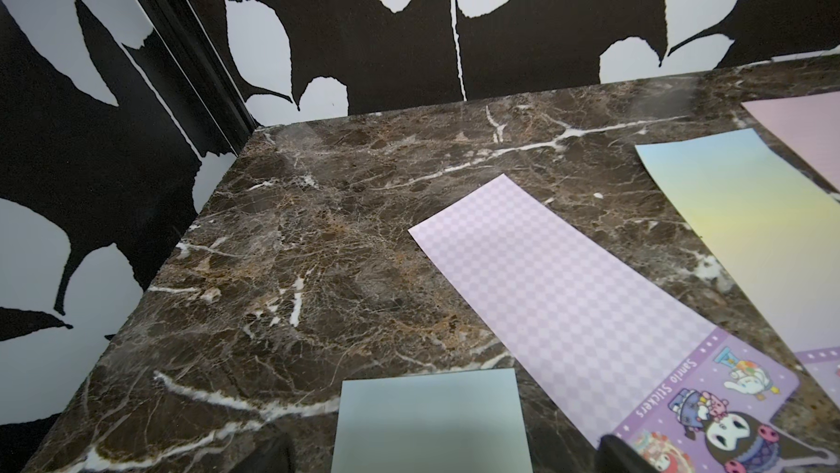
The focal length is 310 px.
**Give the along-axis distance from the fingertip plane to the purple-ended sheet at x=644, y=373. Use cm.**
5.7 centimetres

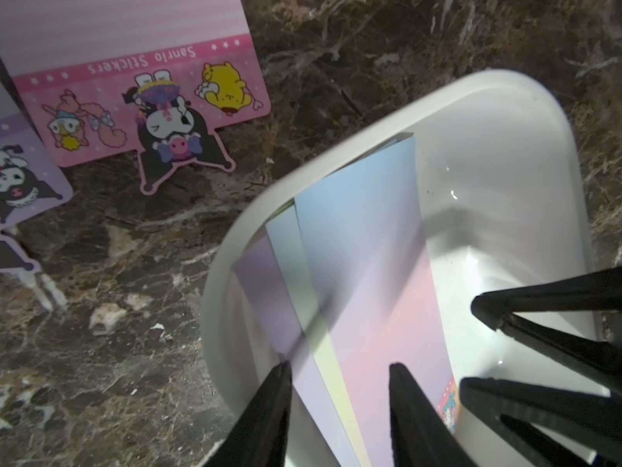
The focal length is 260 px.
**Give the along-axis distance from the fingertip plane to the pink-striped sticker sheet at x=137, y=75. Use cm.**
6.7 centimetres

